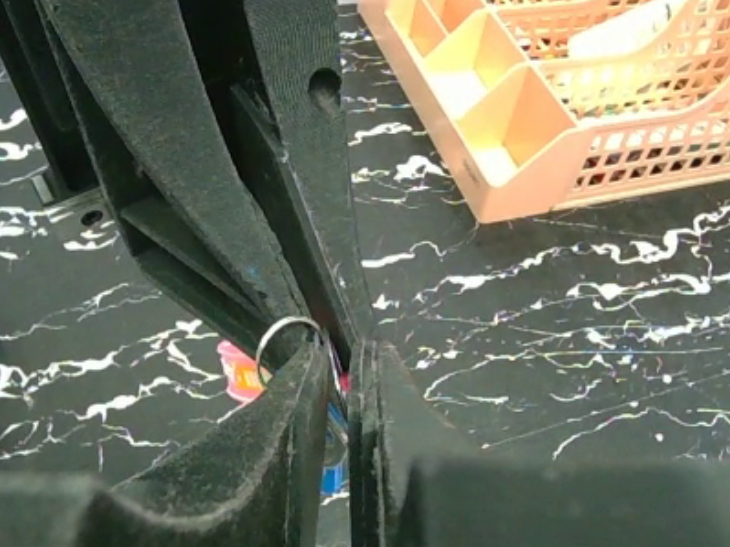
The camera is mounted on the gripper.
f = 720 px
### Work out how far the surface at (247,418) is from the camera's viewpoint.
101 mm

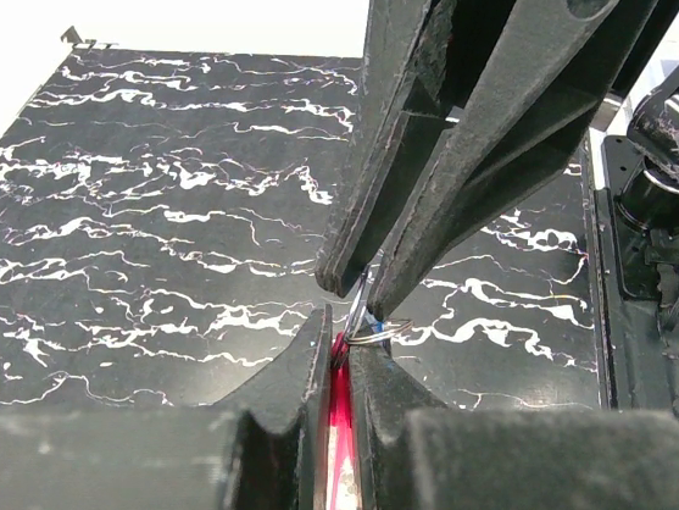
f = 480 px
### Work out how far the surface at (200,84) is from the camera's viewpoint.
638 mm

